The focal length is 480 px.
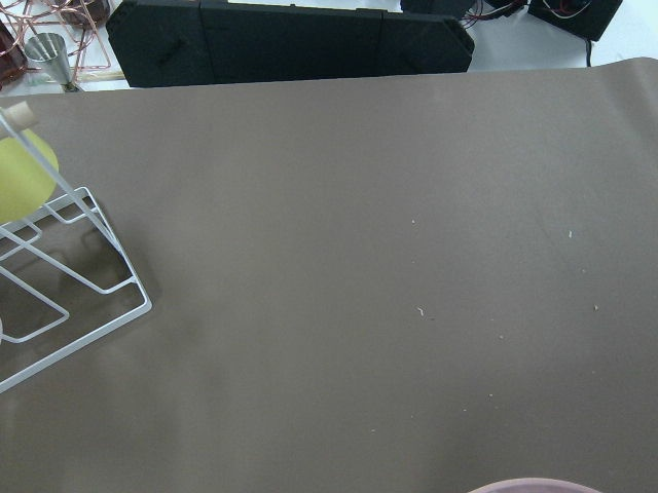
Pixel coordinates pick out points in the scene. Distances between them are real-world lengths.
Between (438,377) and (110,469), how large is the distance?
0.838 feet

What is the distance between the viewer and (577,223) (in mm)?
449

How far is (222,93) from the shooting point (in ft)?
1.608

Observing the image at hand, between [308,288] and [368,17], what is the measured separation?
0.922ft

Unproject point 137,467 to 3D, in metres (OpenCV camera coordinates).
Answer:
(-0.140, 0.159, 0.347)

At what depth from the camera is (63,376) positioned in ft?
1.214

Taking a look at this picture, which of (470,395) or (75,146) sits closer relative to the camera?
(470,395)

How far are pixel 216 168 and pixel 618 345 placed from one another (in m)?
0.388

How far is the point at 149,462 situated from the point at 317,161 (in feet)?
0.958

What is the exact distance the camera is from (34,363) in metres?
0.364

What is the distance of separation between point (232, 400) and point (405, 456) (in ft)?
0.452

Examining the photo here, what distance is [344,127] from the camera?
1.576 ft

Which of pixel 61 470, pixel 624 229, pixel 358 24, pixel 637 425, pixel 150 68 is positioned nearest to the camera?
pixel 61 470

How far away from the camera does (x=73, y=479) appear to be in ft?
1.121

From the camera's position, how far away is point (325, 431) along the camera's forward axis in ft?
1.192

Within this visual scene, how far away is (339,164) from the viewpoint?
46.2 cm

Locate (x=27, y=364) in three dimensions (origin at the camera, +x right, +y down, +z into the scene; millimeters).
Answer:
(-236, 90, 372)

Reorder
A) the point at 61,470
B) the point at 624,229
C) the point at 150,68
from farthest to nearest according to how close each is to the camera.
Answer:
the point at 150,68
the point at 624,229
the point at 61,470

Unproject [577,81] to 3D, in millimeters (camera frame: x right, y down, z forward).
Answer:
(271, -184, 522)

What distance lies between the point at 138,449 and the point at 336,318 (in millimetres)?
178

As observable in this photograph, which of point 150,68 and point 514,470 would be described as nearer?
point 514,470

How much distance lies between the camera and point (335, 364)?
385mm

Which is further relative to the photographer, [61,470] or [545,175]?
[545,175]
